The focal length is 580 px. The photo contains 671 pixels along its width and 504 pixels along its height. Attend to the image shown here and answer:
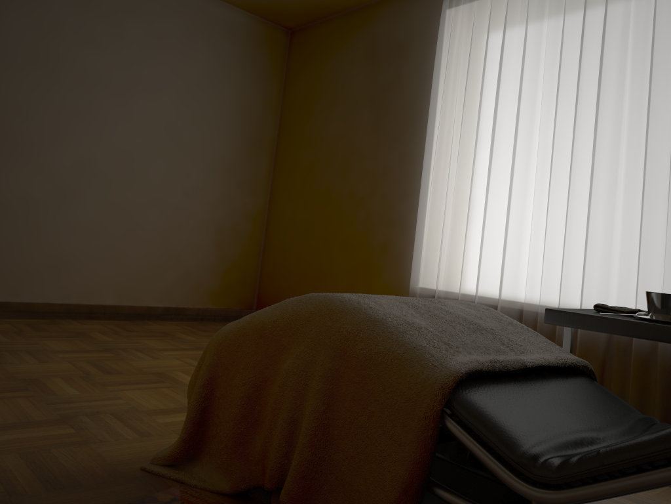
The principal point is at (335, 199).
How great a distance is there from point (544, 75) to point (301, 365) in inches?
92.2

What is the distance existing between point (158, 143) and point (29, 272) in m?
1.21

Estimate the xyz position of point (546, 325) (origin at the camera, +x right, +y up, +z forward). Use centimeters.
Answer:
(102, -61, 280)

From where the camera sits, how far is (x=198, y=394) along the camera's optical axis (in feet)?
4.93

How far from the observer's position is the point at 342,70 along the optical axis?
438cm

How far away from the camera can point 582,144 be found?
9.21 ft

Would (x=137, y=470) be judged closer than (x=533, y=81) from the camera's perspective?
Yes

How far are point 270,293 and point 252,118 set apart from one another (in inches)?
56.0

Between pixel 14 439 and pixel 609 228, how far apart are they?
7.99ft

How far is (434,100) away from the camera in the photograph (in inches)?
140

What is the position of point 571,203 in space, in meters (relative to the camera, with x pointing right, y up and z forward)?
(1.13, -0.02, 2.78)

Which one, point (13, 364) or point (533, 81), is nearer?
point (13, 364)

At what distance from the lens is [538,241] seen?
2.90m

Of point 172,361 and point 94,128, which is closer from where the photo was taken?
point 172,361

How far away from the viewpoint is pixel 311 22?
15.6 ft

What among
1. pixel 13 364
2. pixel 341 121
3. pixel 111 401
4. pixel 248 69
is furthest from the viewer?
pixel 248 69

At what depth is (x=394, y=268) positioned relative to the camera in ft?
12.1

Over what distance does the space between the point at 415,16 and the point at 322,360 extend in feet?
10.4

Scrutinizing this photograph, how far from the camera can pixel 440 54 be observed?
3568mm

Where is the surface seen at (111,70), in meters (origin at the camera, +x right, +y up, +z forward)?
(-1.53, 0.88, 3.95)

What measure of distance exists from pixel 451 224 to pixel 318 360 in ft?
7.15

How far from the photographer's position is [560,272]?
280 centimetres

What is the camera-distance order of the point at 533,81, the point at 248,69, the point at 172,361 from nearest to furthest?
the point at 172,361 < the point at 533,81 < the point at 248,69
